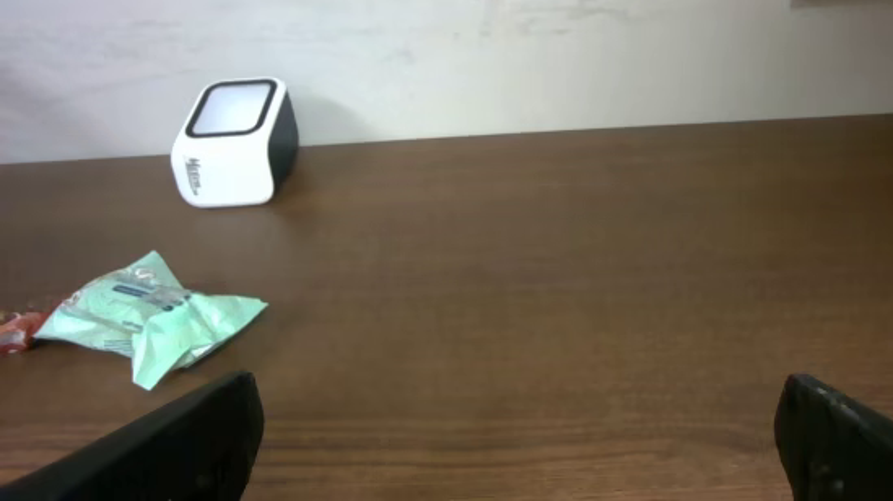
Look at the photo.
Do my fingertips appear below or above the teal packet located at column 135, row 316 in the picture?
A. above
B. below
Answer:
B
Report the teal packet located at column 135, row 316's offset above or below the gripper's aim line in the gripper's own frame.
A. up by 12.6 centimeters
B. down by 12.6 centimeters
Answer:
B
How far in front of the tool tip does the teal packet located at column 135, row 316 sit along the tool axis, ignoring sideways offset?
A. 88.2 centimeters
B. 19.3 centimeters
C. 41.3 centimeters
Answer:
B
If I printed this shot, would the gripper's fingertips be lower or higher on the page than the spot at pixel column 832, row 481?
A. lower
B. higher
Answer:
B
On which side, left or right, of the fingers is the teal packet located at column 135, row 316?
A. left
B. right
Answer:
A
